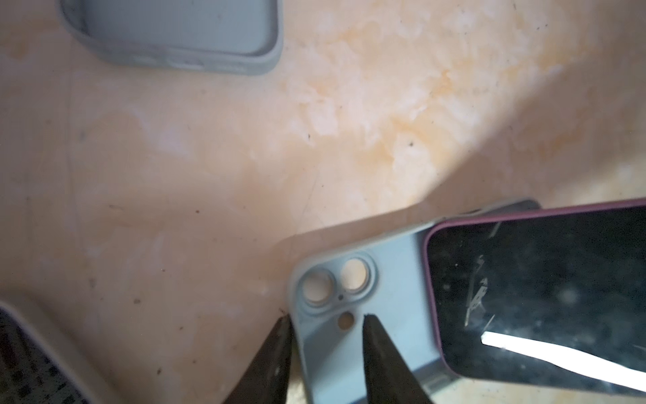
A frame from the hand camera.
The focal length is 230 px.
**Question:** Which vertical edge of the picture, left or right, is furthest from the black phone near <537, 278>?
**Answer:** left

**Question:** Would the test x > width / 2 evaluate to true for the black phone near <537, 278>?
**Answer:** yes

